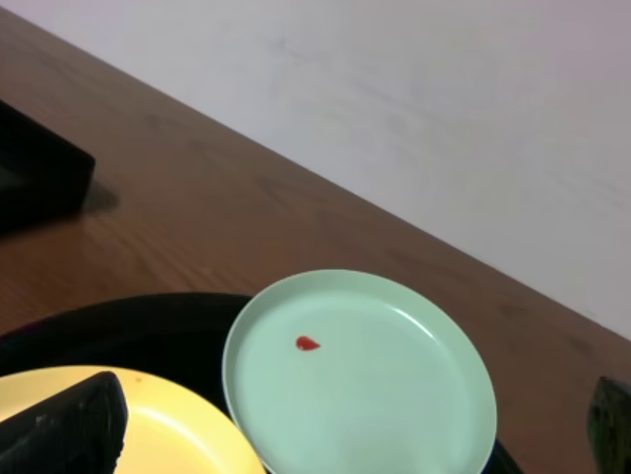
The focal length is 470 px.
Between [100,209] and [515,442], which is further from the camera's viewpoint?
[100,209]

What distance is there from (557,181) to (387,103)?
0.241 m

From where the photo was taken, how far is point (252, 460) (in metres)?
0.259

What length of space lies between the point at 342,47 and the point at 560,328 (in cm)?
45.5

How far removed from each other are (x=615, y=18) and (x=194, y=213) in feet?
1.636

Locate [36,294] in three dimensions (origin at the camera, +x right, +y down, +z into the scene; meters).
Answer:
(-0.198, 0.041, 0.347)

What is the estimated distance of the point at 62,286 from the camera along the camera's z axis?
14.32 inches

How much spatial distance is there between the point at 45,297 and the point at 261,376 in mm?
165

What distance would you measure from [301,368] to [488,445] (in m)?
0.140

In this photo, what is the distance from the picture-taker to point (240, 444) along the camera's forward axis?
265mm

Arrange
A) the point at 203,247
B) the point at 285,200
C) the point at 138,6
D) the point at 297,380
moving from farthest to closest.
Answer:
the point at 138,6 → the point at 285,200 → the point at 203,247 → the point at 297,380

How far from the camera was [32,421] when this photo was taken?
0.068m

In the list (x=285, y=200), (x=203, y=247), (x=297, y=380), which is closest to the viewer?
(x=297, y=380)

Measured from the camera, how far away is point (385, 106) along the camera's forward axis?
0.628 metres

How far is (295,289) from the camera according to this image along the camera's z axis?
39.2cm

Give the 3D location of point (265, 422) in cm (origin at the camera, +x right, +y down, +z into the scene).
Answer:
(-3.2, 12.0, 30.4)

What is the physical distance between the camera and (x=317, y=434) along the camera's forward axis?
306mm

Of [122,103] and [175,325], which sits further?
[122,103]

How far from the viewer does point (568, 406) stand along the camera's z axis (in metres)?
0.416

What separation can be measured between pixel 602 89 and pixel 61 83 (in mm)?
739

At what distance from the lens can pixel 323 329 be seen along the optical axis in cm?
38.0

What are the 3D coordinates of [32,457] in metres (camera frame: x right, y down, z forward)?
(-0.038, 0.030, 0.065)

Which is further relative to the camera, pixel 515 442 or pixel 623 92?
pixel 623 92
